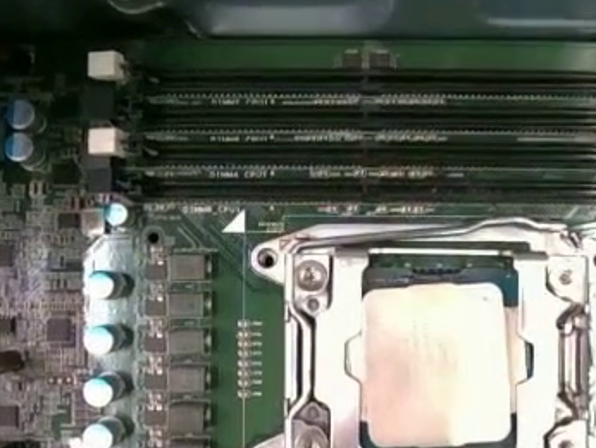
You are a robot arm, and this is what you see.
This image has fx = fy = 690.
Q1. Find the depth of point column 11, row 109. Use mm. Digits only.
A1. 192

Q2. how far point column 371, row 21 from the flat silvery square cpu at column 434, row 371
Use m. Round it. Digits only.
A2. 0.10

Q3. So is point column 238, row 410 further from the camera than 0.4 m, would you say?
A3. nope

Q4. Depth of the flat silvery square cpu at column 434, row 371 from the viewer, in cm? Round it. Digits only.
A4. 18

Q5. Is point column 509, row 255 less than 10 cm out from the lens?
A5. nope

